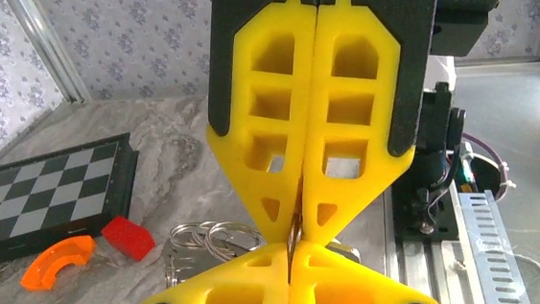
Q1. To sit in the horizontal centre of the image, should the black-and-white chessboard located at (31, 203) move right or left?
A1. Right

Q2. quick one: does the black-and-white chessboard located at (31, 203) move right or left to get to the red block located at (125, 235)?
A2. Right

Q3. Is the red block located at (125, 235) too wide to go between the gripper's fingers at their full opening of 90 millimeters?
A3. No

